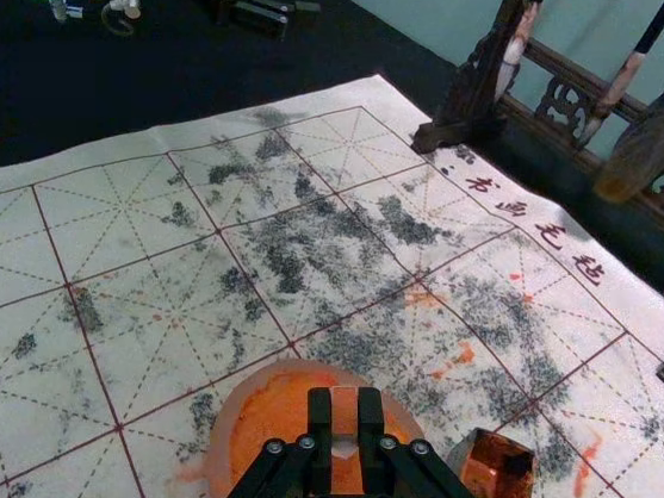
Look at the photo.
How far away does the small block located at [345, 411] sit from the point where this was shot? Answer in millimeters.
151 mm
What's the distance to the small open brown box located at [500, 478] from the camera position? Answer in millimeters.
216 mm
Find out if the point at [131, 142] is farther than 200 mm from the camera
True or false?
true
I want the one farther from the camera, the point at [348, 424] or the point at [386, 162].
the point at [386, 162]
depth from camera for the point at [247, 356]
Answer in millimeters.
265 mm
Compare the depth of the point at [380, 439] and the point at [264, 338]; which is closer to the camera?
the point at [380, 439]
